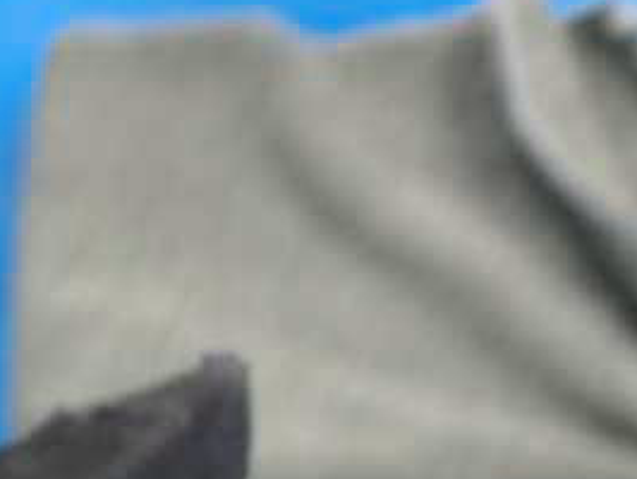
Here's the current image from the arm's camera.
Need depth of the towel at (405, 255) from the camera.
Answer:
463 mm.
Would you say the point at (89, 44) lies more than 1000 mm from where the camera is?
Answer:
Nope.
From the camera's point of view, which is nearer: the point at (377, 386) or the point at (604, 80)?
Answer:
The point at (377, 386).
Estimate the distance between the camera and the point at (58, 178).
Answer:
504 mm.
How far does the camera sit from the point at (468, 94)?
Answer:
519 mm.
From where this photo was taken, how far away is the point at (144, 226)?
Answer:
486 mm.
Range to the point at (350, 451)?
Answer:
391 mm.
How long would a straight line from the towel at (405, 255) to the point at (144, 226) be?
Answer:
85 mm.
